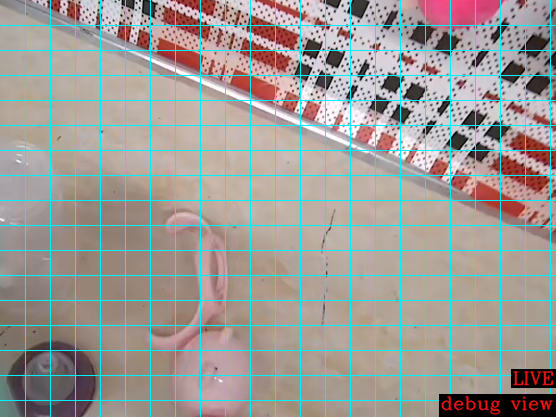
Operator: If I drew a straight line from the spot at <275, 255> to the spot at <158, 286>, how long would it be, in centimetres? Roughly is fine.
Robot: Around 14 centimeters
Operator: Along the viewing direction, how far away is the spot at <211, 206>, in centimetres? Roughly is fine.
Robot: Around 53 centimeters
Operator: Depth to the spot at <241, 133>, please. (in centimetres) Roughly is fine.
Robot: Around 62 centimeters
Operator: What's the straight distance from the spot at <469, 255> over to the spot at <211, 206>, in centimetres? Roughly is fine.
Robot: Around 32 centimeters
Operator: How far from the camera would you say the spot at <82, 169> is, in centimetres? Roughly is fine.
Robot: Around 50 centimeters
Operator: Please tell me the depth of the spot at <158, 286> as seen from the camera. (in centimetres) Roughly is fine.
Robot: Around 45 centimeters
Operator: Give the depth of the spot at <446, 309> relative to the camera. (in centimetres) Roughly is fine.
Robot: Around 56 centimeters
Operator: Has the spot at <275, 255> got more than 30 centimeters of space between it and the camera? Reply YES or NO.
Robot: YES
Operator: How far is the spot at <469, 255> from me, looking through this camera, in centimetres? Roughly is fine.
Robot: Around 63 centimeters
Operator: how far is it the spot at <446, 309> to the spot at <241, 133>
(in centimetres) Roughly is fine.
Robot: Around 31 centimeters
